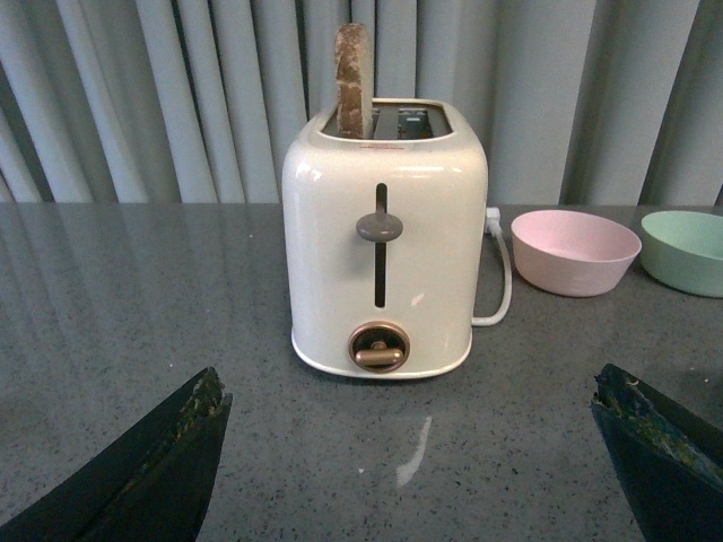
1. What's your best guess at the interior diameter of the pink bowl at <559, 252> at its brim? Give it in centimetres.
about 11.1 centimeters
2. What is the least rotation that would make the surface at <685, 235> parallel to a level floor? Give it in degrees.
about 67°
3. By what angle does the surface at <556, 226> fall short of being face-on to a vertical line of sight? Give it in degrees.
about 70°
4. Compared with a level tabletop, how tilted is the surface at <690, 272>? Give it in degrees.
about 74°
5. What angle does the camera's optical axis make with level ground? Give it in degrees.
about 29°
